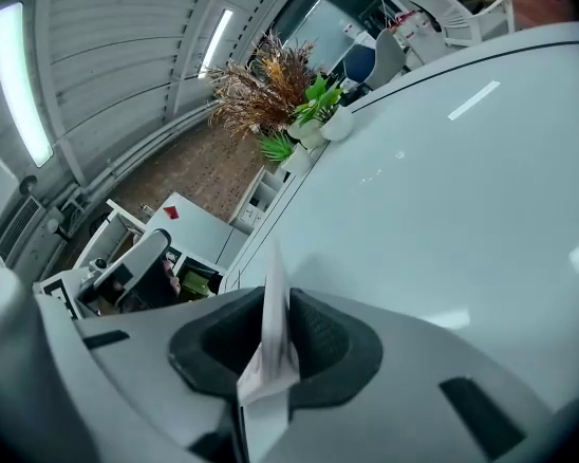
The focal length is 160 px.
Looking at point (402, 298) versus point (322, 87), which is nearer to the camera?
point (402, 298)

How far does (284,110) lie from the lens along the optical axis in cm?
25.2

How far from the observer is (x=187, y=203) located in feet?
5.141

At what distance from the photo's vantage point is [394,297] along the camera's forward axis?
0.081 meters

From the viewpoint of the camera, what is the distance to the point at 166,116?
77.52 inches

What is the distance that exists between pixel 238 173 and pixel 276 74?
2990mm

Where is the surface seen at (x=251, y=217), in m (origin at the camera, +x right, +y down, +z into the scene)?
(-0.510, -0.190, 2.118)

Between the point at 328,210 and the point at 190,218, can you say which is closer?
the point at 328,210

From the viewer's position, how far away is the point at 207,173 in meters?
2.483

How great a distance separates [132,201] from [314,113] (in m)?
2.639

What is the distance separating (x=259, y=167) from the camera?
10.779 ft

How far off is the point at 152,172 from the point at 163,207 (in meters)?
1.151

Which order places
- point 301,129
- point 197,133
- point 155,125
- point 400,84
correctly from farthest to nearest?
point 197,133
point 155,125
point 301,129
point 400,84

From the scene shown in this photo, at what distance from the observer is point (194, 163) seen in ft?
7.832

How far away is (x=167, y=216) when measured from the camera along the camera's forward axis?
1394 millimetres

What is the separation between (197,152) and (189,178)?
626 mm

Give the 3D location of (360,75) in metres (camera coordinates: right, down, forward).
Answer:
(0.814, -1.651, 1.169)

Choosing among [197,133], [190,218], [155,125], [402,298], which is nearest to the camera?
[402,298]

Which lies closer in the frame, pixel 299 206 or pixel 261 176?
pixel 299 206

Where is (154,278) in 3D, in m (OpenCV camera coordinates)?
(-0.164, 0.063, 0.159)

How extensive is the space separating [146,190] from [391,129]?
9.123 feet

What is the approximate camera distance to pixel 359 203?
0.142 metres

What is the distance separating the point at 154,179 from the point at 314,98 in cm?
276.5
